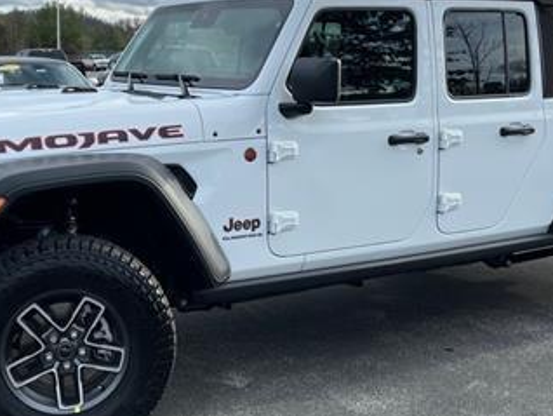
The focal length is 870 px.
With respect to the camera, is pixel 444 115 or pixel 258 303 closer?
pixel 444 115

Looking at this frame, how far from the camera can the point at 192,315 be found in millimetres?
5227

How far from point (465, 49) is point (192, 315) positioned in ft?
7.27

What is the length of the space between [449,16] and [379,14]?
425 millimetres

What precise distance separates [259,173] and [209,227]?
1.09 ft

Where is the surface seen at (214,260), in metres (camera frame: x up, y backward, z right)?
(-0.21, -3.57, -0.25)

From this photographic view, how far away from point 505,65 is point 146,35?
1.92 m

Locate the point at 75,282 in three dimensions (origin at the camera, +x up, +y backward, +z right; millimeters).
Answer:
(-284, -3292, -764)

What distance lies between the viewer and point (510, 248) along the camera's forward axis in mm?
4636

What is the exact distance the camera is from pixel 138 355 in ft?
11.4

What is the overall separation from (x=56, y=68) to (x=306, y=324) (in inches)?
385

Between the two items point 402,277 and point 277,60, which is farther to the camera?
point 402,277

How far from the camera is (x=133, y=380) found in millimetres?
3464

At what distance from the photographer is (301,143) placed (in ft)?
12.6

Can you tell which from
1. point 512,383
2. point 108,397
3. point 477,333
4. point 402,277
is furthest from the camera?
point 402,277

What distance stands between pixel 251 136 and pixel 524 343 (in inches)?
80.6

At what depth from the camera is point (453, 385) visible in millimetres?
4132

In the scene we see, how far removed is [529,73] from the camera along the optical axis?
183 inches

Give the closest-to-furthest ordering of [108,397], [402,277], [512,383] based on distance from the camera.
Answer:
[108,397]
[512,383]
[402,277]

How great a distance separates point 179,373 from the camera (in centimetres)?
429

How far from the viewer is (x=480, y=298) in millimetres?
5582

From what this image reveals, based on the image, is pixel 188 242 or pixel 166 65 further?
pixel 166 65

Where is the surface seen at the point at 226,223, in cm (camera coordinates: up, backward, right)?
(-7, -370, -21)
